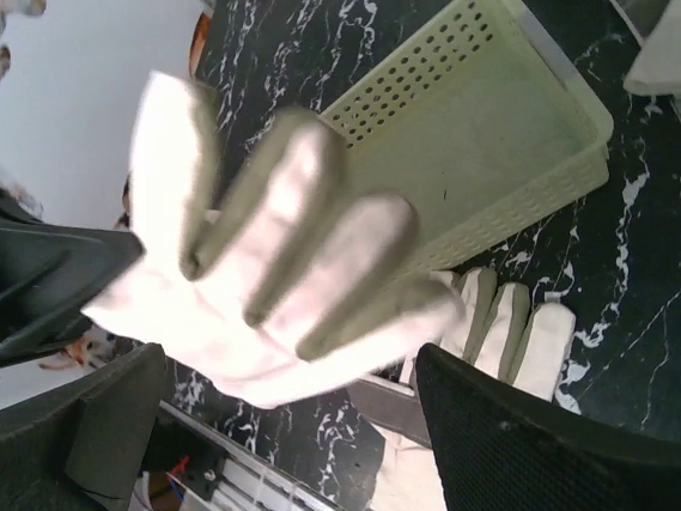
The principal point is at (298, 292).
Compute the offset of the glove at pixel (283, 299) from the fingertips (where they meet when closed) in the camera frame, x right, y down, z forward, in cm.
(-0.4, -1.7, 4.5)
